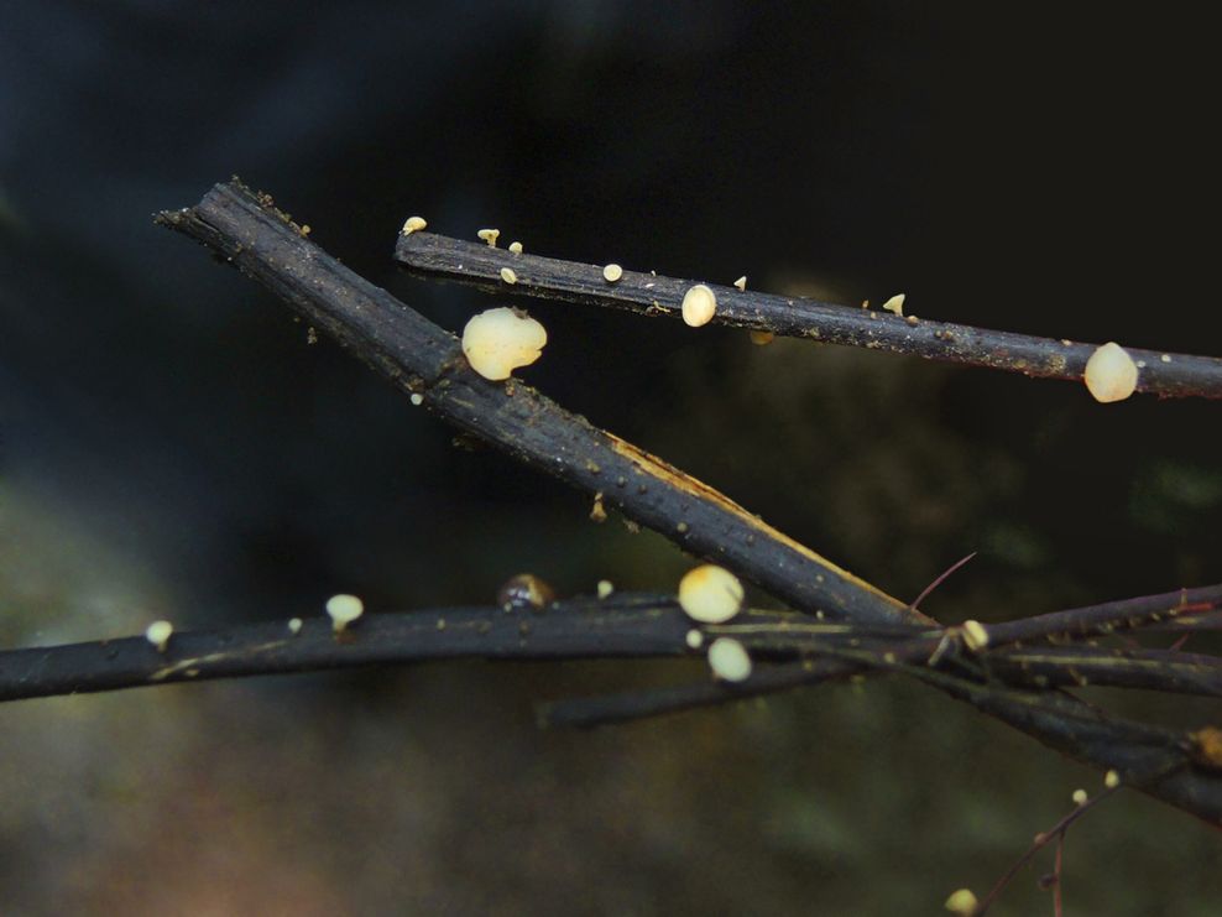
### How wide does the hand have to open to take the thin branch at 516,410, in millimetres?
3

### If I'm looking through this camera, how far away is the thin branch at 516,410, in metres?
0.05

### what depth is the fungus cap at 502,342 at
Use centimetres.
5

